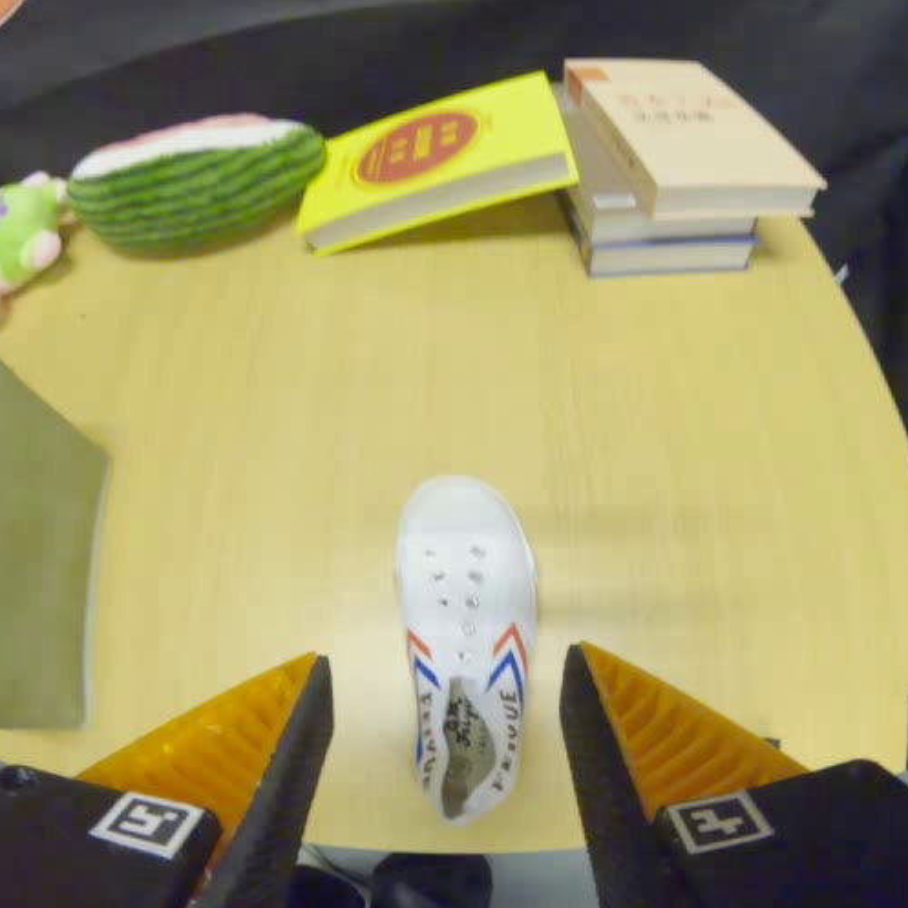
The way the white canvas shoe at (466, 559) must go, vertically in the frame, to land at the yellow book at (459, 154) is up.
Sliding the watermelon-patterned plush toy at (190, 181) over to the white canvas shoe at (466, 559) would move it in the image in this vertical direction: down.
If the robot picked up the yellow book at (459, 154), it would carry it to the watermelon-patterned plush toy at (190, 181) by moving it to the left in the frame.
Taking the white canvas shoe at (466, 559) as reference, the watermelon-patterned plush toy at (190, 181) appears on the left side in the photo.
